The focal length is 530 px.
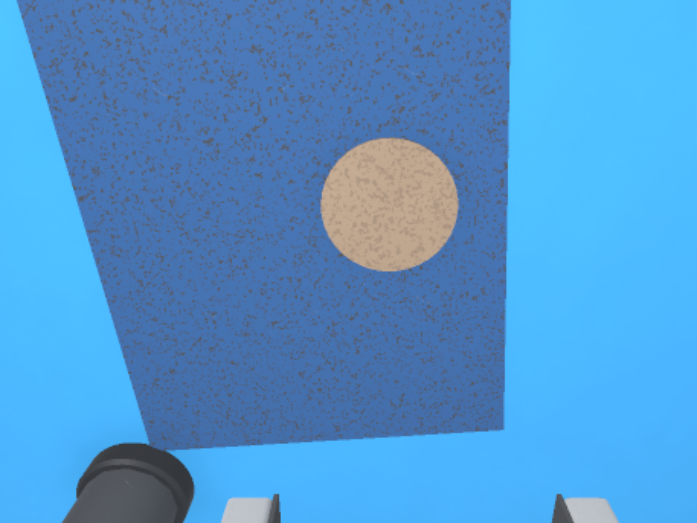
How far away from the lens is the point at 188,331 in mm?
398

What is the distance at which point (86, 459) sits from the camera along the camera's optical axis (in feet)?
1.476

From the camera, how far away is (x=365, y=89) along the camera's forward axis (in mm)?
328

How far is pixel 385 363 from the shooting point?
0.401 metres

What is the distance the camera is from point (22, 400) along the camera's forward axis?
43.0cm

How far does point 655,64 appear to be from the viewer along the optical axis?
315 mm

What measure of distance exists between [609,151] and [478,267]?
0.371 ft

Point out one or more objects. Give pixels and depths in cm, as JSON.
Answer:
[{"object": "coaster", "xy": [389, 205], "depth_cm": 35.1}]

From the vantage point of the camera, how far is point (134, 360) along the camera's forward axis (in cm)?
41.0

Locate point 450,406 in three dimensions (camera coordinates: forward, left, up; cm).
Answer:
(41.2, -8.1, -11.4)

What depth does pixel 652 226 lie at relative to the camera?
0.352m

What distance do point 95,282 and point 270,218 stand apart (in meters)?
0.138

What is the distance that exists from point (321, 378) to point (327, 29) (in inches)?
9.68

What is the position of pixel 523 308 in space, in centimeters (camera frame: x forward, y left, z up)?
(38.0, -12.8, -3.5)
